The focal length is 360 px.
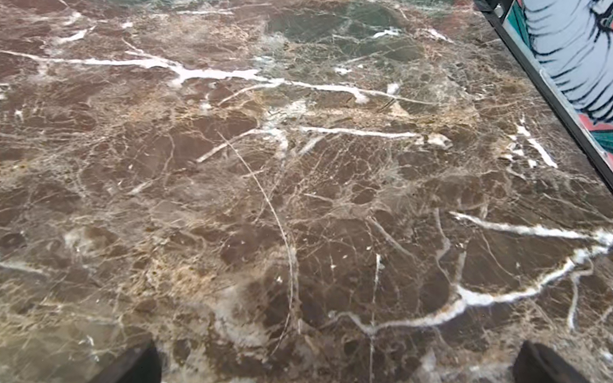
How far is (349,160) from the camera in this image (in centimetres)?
22.9

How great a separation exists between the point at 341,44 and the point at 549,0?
0.798ft

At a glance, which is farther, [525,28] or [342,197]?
[525,28]

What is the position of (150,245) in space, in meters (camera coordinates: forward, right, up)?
(0.194, -0.079, -0.025)

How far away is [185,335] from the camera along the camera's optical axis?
17.1 cm

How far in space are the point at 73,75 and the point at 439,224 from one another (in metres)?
0.266

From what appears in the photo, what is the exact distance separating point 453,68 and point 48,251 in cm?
29.6

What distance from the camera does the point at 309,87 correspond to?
0.873ft

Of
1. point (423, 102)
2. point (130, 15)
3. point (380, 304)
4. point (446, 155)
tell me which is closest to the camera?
point (380, 304)

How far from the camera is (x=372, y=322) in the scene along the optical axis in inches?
6.90

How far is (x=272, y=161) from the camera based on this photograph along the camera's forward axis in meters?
0.226

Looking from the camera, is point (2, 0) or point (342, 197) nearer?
point (342, 197)

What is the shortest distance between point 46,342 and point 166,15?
0.246 metres

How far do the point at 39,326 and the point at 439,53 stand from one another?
0.313 m

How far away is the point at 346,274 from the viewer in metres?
0.188

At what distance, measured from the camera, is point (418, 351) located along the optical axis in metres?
0.169

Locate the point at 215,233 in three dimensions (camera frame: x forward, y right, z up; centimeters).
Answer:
(19.9, -4.7, -2.0)

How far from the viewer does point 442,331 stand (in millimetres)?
174

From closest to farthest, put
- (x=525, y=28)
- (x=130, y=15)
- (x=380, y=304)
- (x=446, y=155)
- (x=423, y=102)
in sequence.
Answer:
1. (x=380, y=304)
2. (x=446, y=155)
3. (x=423, y=102)
4. (x=130, y=15)
5. (x=525, y=28)

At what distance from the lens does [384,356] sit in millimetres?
168

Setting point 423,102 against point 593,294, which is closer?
point 593,294

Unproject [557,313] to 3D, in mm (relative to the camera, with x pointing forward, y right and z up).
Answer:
(179, 129, -58)

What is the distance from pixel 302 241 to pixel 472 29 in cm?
26.6
